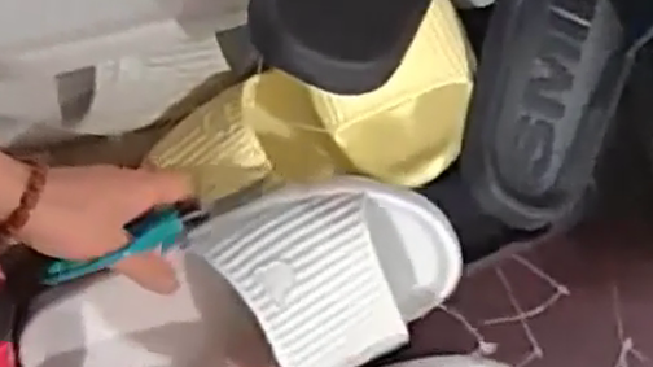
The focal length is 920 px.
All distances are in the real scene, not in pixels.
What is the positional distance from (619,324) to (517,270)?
80mm

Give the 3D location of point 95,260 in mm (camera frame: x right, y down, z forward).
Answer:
(-127, 42, 501)

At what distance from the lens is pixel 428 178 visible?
56.2 cm

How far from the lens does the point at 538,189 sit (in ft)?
1.81

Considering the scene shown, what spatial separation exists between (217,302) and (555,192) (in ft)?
0.69

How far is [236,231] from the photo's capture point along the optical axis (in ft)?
1.72

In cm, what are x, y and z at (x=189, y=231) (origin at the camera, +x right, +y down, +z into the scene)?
(-8.0, 2.8, 53.5)

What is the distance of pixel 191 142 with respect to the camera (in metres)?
0.57

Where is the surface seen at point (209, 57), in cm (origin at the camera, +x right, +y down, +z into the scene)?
(-7.6, -8.1, 58.2)

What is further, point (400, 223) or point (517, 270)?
point (517, 270)

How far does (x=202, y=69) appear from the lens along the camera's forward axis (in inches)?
23.19

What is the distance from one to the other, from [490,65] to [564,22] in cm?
6.0

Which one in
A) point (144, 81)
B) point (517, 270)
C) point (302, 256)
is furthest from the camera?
point (517, 270)

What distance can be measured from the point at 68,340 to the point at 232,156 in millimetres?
149

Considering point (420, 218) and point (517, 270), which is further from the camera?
point (517, 270)

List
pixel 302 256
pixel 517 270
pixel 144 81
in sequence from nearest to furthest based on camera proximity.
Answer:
1. pixel 302 256
2. pixel 144 81
3. pixel 517 270

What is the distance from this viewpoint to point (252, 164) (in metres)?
0.55

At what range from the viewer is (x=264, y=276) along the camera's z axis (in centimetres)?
50.9

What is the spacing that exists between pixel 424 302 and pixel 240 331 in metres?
0.11

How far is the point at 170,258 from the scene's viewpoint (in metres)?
0.53

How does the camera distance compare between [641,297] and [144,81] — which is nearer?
[144,81]

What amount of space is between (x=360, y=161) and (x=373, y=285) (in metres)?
0.08

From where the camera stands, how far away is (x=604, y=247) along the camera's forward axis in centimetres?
64.0
